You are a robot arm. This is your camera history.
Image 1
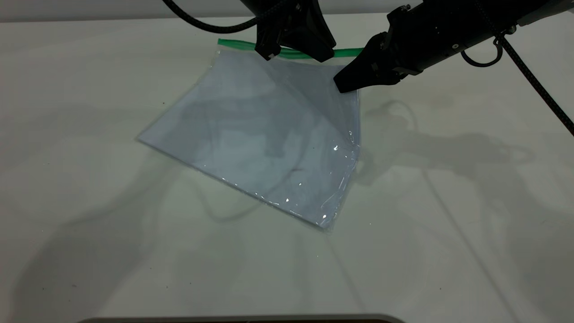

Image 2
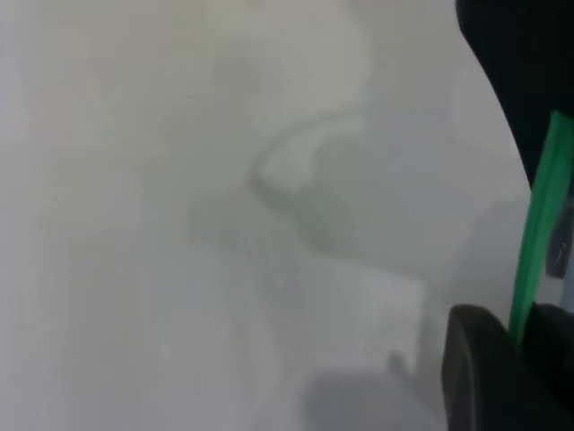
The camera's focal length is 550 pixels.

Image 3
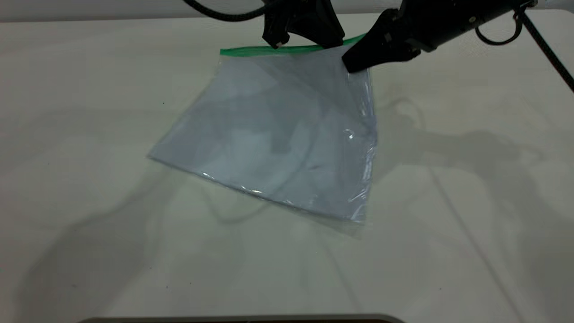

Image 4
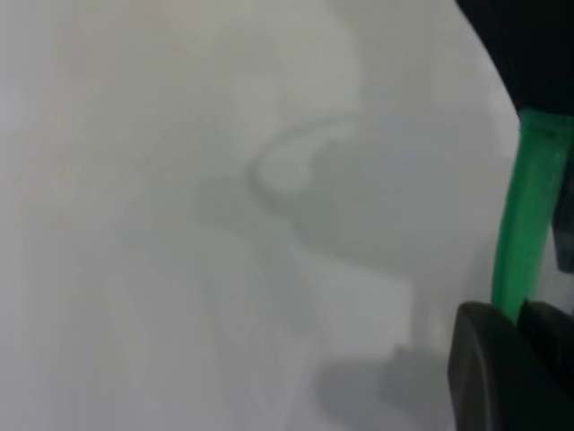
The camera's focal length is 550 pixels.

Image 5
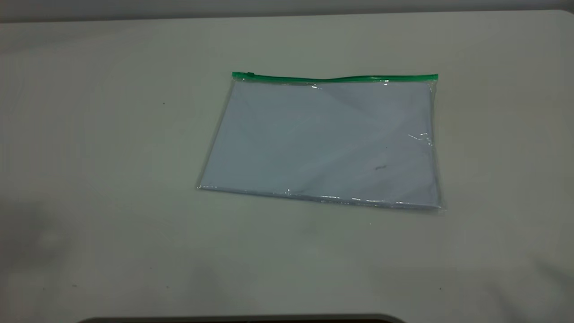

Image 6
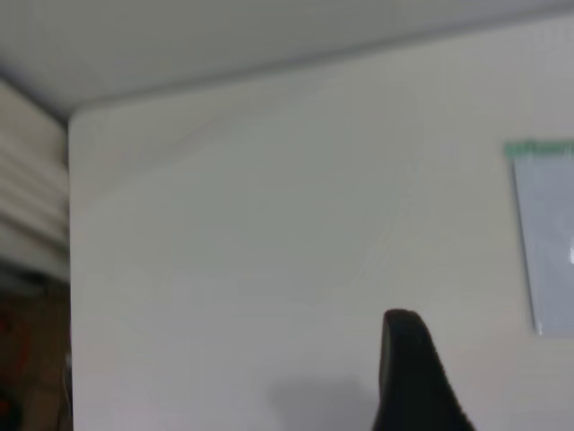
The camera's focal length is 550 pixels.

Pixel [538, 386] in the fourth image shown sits 3.6 in from the camera.
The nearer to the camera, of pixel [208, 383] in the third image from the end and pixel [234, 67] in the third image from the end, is pixel [208, 383] in the third image from the end.
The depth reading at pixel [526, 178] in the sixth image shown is 26.4 in.
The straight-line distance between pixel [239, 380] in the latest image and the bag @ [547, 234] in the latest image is 15.6 in.
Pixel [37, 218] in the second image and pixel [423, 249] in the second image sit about 8.4 in from each other.
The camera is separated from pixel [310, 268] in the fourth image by 11.2 in.
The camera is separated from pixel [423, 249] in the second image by 10.8 in.
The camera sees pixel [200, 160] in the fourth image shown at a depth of 12.3 in.
